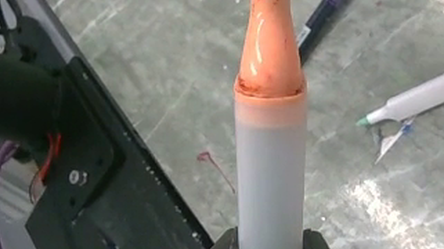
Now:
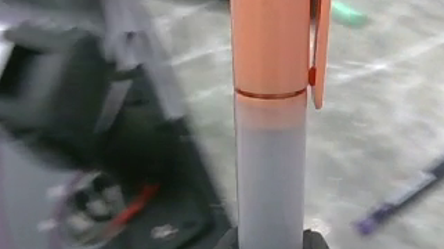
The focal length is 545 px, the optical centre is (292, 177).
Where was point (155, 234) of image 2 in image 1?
[73, 179]
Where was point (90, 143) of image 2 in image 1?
out of view
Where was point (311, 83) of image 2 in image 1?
moved
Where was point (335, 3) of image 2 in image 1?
out of view
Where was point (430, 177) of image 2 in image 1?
[310, 29]
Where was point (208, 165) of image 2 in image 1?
[107, 96]
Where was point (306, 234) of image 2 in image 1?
on the gripper
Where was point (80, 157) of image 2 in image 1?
out of view
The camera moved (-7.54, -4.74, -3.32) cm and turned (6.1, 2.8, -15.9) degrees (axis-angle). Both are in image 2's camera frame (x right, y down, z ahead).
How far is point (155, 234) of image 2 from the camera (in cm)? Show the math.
Same point in image 1: (73, 179)
Lens distortion: small
With the camera's turn undone = (73, 179) rotated by (-6.1, -2.8, 15.9) degrees = (42, 172)
Parallax in x = 42 − 155 = -113 px
Pixels from centre = 42 − 292 = -250 px
Depth = (focal length × move right − pixels from centre × move ahead) ÷ parallax = (545 × (-7.54) − (-250) × (-3.32)) ÷ (-113) = (-4109.3 − 830) ÷ (-113) = -4939.3 ÷ (-113) = 43.7 cm
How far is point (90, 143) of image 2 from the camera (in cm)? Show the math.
Same point in image 1: out of view, so can't triangulate
Depth ≈ 37.7 cm
